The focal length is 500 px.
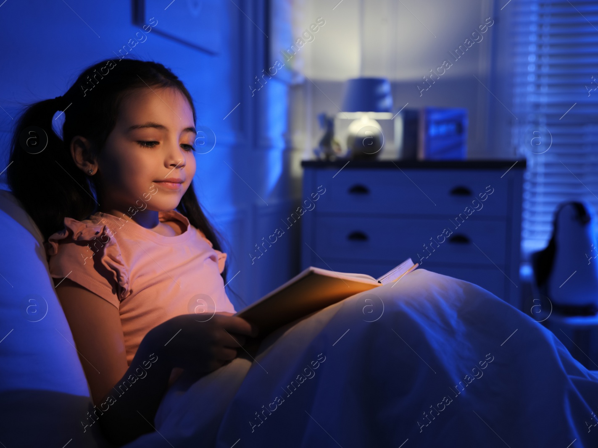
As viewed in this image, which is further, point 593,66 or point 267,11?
point 593,66

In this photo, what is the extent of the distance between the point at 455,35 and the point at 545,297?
1706 mm

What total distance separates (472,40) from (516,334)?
2824 mm

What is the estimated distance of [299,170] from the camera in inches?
123

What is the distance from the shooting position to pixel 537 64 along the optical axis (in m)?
2.96

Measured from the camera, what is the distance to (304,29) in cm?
320

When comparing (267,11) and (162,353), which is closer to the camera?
(162,353)

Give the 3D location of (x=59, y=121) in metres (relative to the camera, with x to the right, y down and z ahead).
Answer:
(-0.52, -0.22, 1.06)

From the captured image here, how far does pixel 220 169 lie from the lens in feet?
6.36

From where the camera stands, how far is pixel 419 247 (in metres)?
2.53

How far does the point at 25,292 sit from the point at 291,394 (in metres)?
0.35

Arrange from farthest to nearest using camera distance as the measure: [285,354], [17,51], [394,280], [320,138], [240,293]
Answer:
[320,138]
[240,293]
[17,51]
[394,280]
[285,354]

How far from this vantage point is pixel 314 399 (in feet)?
1.90

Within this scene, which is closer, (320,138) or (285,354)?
(285,354)

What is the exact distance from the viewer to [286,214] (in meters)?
2.89

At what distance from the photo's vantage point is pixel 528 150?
3.00 metres

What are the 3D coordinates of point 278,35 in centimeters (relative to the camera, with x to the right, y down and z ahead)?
(-10, -94, 249)

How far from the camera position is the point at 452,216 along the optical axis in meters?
2.49

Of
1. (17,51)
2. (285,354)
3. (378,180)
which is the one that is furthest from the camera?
(378,180)

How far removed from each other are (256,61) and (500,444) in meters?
2.07

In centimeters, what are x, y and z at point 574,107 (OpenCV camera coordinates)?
(160, -68, 294)

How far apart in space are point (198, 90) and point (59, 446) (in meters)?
1.38

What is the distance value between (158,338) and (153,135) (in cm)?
38
